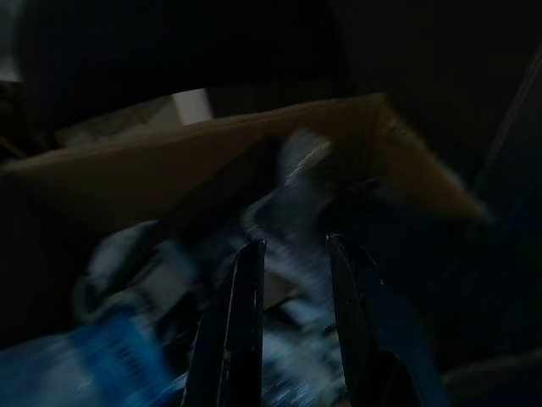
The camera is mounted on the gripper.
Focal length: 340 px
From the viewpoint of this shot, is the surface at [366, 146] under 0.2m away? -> no
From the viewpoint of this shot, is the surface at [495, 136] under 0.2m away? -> no
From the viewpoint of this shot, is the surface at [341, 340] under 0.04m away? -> no
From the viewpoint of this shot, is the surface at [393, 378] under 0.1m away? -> yes
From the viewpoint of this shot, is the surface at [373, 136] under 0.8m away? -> yes
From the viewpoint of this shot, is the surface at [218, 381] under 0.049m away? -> no
